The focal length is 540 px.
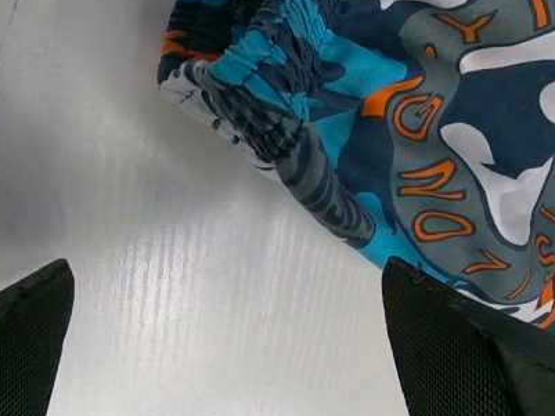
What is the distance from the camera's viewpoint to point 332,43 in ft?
0.446

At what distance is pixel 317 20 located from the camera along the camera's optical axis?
12.8 cm

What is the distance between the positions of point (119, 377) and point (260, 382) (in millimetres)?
59

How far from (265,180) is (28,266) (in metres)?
0.081

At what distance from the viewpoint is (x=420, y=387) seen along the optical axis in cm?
12.2

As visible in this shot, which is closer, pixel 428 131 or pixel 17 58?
pixel 17 58

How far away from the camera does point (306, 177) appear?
0.419ft

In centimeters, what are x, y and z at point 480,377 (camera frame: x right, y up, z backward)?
(3.4, -2.9, -9.3)

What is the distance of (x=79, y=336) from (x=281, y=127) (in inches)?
3.78

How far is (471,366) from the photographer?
97 mm

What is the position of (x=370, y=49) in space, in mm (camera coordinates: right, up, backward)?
(24, 42, -145)

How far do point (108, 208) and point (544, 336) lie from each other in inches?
4.58

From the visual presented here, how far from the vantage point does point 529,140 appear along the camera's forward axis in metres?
0.188

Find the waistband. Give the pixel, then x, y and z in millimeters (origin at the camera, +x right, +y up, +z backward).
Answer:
(269, 78), at (-2, 27, -113)

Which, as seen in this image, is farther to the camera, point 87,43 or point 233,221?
point 233,221

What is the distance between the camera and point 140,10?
5.85 inches

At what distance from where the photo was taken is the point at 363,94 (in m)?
0.148

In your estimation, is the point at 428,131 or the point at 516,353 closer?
the point at 516,353
